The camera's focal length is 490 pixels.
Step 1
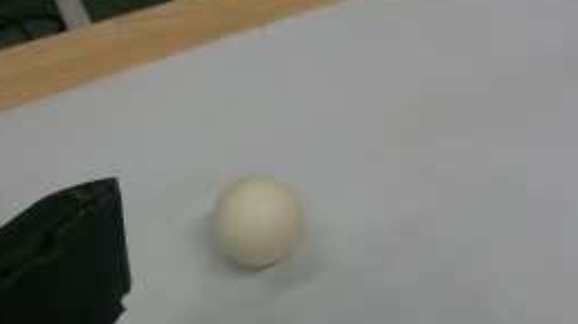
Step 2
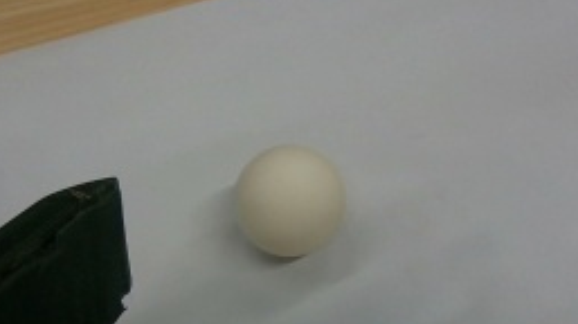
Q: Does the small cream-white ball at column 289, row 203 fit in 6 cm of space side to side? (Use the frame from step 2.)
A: yes
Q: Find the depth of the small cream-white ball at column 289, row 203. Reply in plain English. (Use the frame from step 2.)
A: Along the camera's viewing axis, the small cream-white ball at column 289, row 203 is 16.2 cm out.
